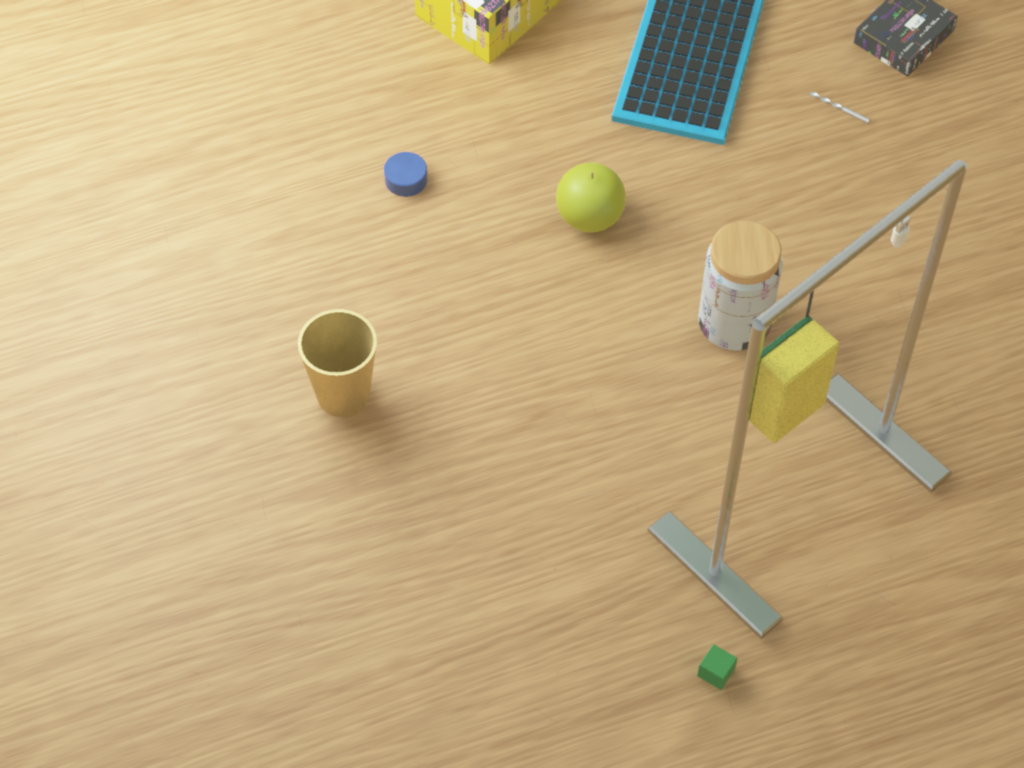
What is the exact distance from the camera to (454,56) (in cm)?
254.1

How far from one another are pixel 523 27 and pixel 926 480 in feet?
2.373

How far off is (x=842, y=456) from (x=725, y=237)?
25.5cm

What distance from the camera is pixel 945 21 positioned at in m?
2.536

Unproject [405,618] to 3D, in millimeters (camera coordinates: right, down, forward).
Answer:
(-104, 230, 2163)

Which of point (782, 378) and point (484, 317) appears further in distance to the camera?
point (484, 317)

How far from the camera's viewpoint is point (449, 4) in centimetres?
250.3

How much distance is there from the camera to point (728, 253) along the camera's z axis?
2.229 metres

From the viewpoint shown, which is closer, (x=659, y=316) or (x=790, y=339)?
(x=790, y=339)

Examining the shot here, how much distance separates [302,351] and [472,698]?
1.269 ft

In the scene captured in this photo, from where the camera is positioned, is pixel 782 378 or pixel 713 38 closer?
pixel 782 378

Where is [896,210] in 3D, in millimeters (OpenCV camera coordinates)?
(324, -146, 1859)

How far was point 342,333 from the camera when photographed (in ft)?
7.410

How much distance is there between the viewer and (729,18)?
8.369 ft

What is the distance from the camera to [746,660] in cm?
214.1

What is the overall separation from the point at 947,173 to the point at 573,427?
0.551 m

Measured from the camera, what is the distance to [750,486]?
2.243m

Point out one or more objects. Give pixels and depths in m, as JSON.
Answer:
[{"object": "sponge", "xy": [793, 378], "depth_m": 1.840}]
